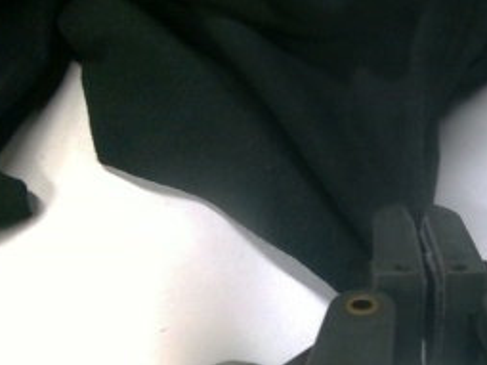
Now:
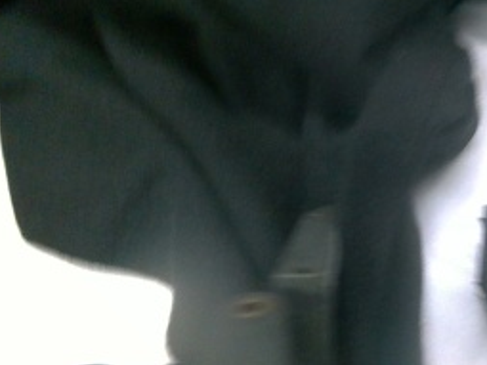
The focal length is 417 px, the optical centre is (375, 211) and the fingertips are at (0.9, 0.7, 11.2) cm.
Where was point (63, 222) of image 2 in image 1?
[139, 150]
